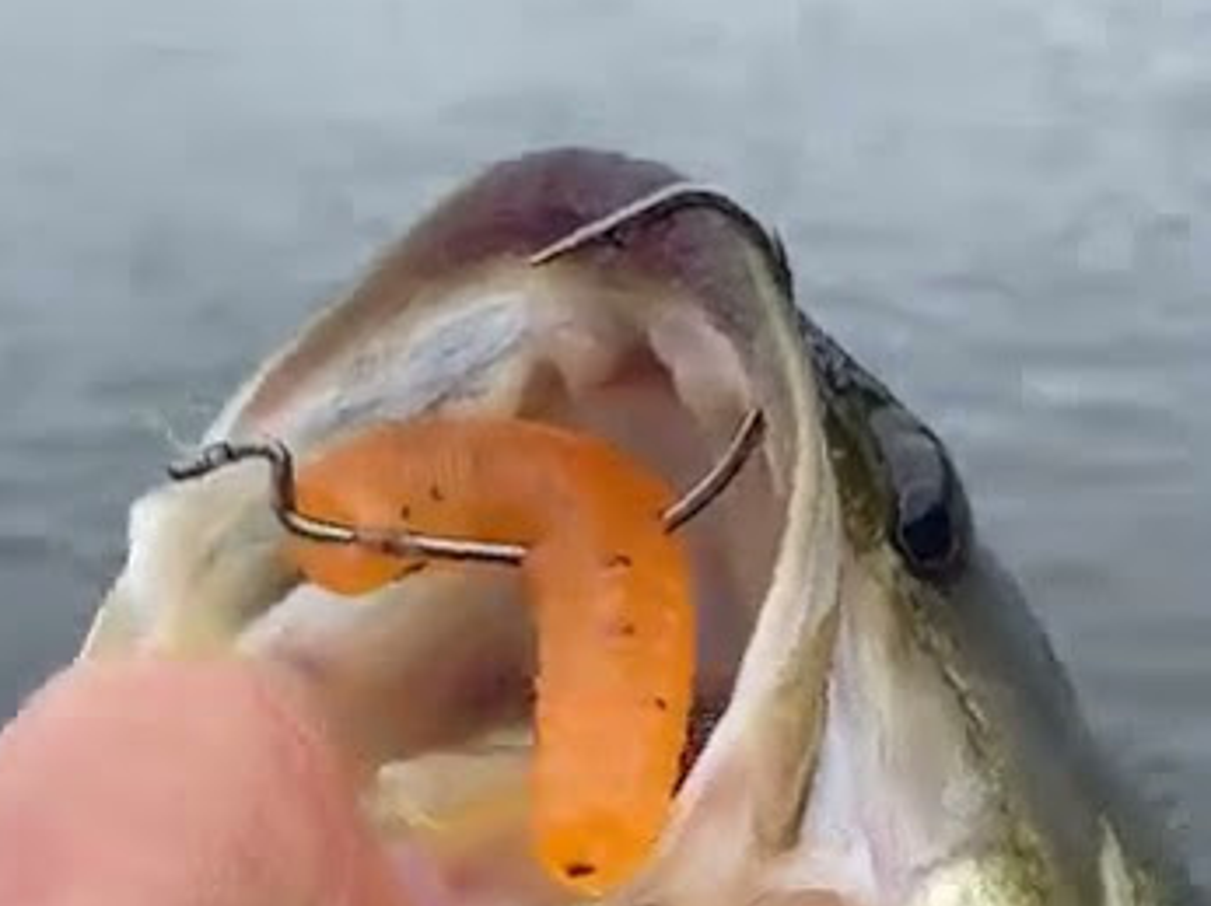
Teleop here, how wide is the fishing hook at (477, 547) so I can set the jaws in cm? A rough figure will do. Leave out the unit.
2

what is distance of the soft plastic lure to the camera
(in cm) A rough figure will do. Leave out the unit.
33

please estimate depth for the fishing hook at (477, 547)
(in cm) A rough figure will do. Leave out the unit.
32

